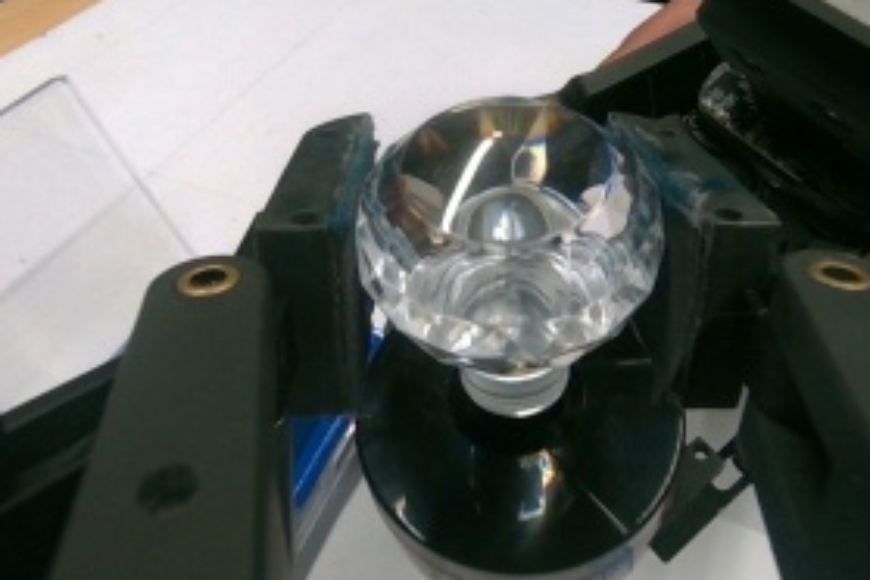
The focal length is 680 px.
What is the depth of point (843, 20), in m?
0.097
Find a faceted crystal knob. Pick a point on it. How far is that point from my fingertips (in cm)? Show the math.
Where the fingertips would meet: at (485, 186), depth ≈ 10.8 cm
Faceted crystal knob: at (506, 207), depth ≈ 8.9 cm
Forward = object depth − fingertip depth = 8.9 − 10.8 = -1.9 cm
Right of the fingertips ≈ 0.2 cm
Down from the fingertips ≈ 0.3 cm
Distance = √(forward² + right² + down²) = √((-1.9)² + 0.2² + 0.3²) = 1.9 cm
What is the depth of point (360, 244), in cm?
9.1
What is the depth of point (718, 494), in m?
0.137
